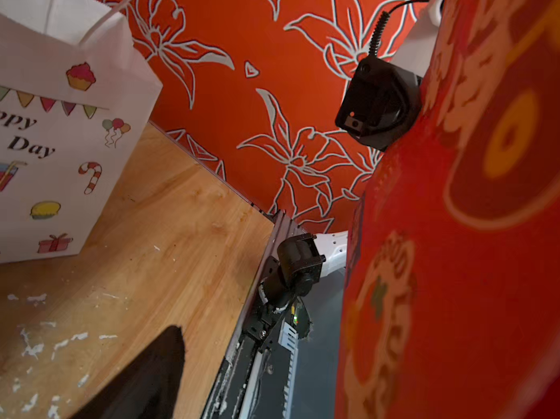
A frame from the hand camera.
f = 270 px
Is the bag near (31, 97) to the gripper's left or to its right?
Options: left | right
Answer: left
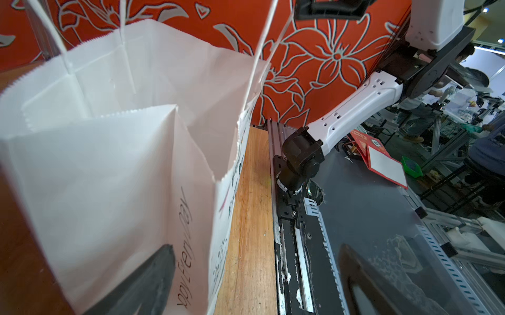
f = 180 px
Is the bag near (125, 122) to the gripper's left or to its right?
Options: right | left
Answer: left
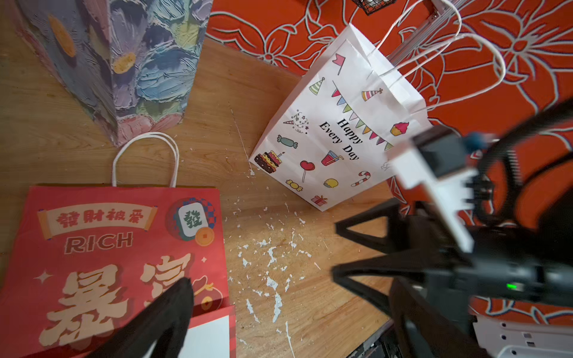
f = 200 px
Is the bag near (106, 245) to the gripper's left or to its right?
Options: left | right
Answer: left
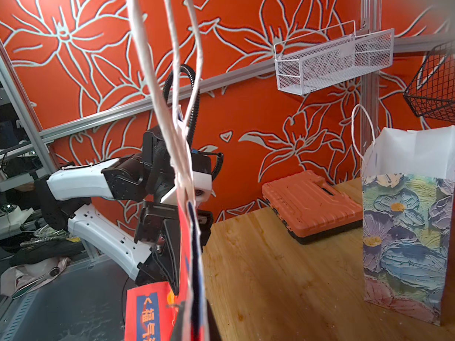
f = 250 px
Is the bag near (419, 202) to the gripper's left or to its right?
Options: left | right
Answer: right
